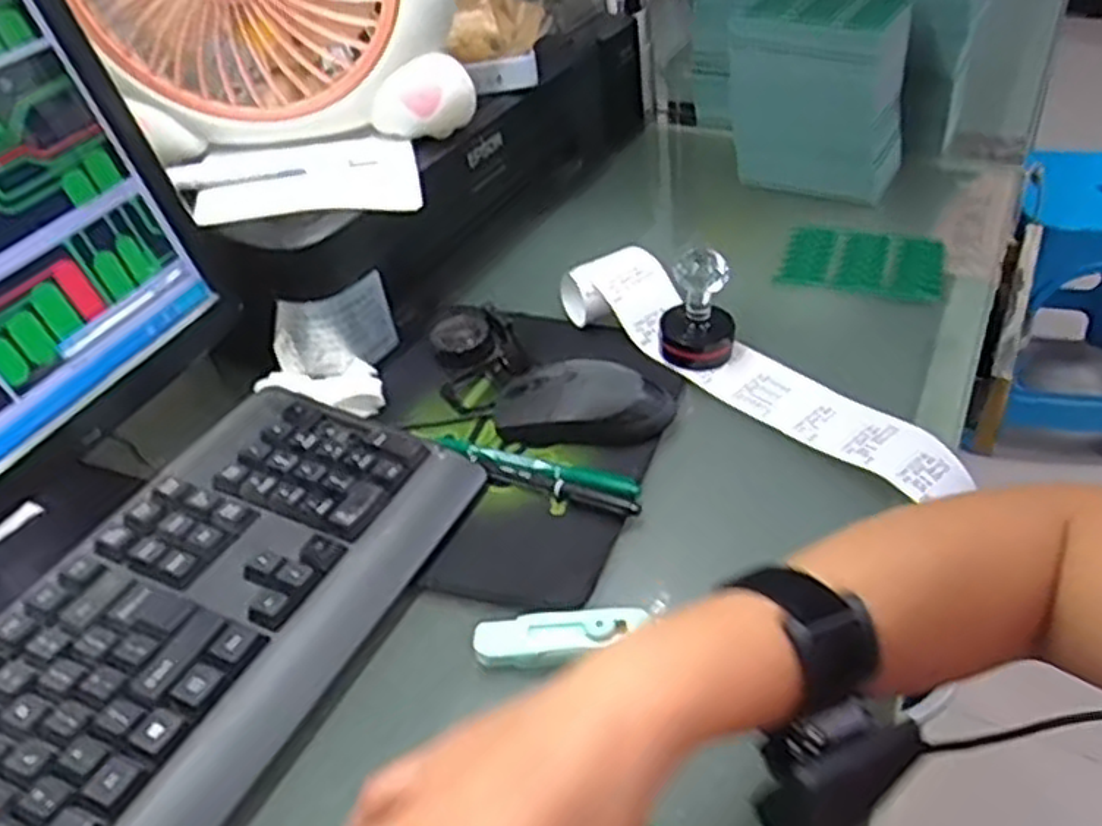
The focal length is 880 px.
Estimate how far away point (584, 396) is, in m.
0.537
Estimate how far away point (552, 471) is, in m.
0.527
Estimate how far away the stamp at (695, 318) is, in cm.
59.3
